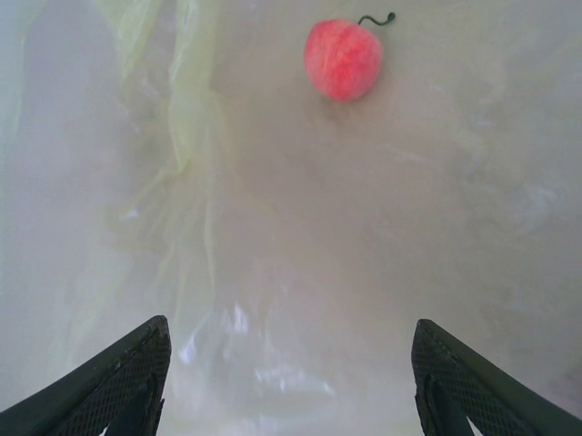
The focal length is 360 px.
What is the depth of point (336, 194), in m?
0.202
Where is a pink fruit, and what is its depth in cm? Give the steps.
Location: (343, 59)
Edges: (304, 50), (378, 71)
Span in pixels = √((378 - 304)² + (71 - 50)²) = 77 px
True span ≈ 4.3 cm
Distance = focal length · true span / span in pixels = 360 · 4.3 / 77 = 20.1 cm
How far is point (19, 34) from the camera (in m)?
0.367
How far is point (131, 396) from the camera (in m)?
0.078
